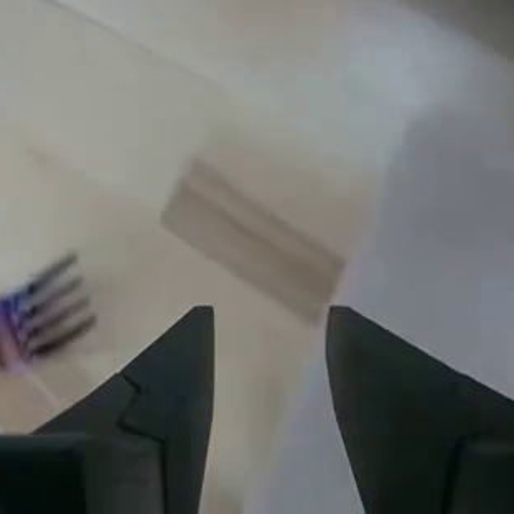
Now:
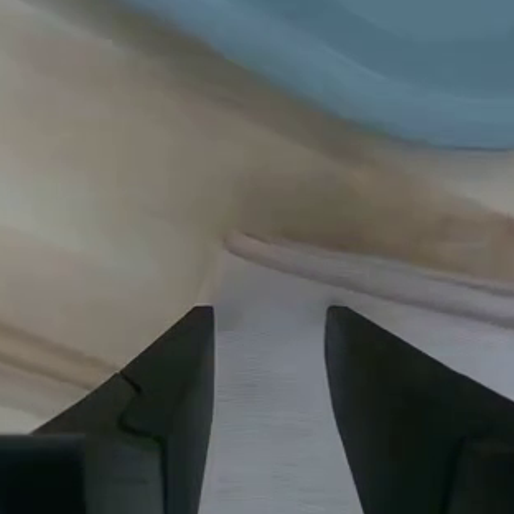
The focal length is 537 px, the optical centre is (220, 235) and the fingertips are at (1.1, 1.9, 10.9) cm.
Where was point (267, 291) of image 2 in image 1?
[438, 178]
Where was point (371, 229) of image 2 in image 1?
out of view
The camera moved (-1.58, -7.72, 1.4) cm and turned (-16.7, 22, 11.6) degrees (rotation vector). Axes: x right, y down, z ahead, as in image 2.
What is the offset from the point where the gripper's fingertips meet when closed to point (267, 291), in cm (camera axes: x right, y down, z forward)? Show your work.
Match in image 1: (438, 178)
Lens distortion: small
With the camera's turn undone = (438, 178) rotated by (16.7, -22, -11.6) degrees = (197, -4)
Shift in y = -4 - 291 = -295 px
Pixels from centre = -4 - 235 = -239 px
Depth = (focal length × move down - pixels from centre × move ahead) / shift = (537 × (-7.72) - (-239) × 1.4) / (-295) = (-4145.64 - (-334.6)) / (-295) = -3811.04 / (-295) = 12.9 cm
Right of the camera = (x - centre x) × depth / focal length = (267 - 220) × 12.9 / 537 = 1.1 cm
Down from the camera = (y - centre y) × depth / focal length = (291 - 235) × 12.9 / 537 = 1.3 cm
Offset = (right, down, depth) - fingertips = (1.1, 1.3, 12.9) - (1.1, 1.9, 10.9) = (0.0, -0.6, 2.0) cm
Is that point where the fingertips would close? no
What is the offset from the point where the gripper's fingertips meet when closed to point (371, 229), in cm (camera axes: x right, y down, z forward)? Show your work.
Match in image 1: out of view, so can't triangulate
Estimated depth ≈ 12.7 cm
Right of the camera = (x - centre x) × depth / focal length = (371 - 220) × 12.7 / 537 = 3.6 cm
Down from the camera = (y - centre y) × depth / focal length = (229 - 235) × 12.7 / 537 = -0.1 cm
Offset = (right, down, depth) - fingertips = (3.6, -0.1, 12.7) - (1.1, 1.9, 10.9) = (2.5, -2.0, 1.8) cm
Is that point where the fingertips would close? no
